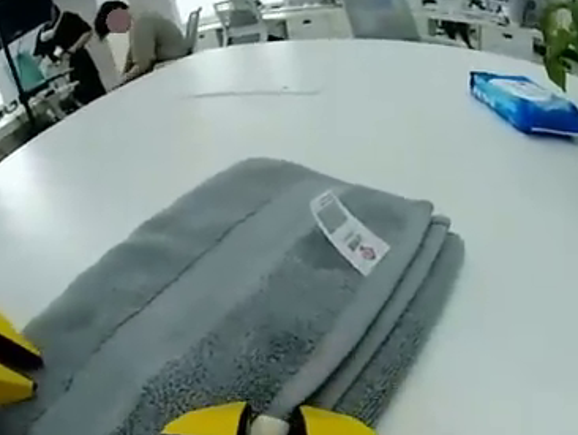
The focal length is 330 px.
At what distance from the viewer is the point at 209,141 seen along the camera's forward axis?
1.187 feet

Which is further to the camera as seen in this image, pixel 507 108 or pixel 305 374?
pixel 507 108

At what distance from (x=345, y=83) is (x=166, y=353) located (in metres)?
0.479

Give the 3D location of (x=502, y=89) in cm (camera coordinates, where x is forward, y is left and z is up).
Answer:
(34.6, -28.1, 17.2)

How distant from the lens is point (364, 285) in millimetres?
151

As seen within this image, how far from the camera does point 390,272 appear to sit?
0.157m

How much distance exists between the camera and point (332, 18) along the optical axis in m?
2.272

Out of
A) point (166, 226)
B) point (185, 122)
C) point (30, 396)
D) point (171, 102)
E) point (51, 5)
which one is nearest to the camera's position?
point (30, 396)

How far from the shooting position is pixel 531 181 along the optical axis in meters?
0.233

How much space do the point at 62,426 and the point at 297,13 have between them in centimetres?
285.7

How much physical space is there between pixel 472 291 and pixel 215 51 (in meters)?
1.257

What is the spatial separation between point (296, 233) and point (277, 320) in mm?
59

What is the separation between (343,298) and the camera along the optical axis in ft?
0.474

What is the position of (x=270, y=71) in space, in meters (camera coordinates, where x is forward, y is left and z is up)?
(0.629, 0.033, 0.296)

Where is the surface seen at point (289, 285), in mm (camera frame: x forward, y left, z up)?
(152, -1, -32)

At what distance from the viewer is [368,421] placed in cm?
10.9

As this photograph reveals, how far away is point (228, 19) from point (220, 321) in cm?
294.6

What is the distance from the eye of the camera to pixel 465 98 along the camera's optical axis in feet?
1.335

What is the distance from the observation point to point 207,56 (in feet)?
3.419

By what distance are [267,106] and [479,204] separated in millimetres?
312

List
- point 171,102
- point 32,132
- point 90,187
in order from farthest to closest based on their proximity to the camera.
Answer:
point 32,132 > point 171,102 > point 90,187

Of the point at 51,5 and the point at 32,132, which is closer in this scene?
the point at 51,5

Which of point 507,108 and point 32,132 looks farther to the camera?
point 32,132
